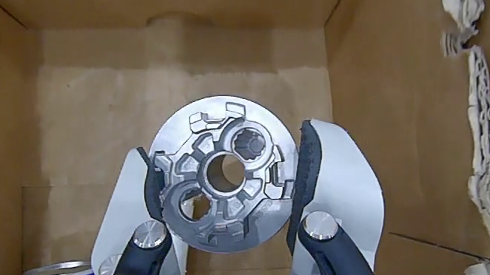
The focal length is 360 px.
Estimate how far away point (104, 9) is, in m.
0.227
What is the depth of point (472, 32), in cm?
10.9
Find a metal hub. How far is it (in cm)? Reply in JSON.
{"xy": [211, 134], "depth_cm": 11.8}
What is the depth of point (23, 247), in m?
0.240
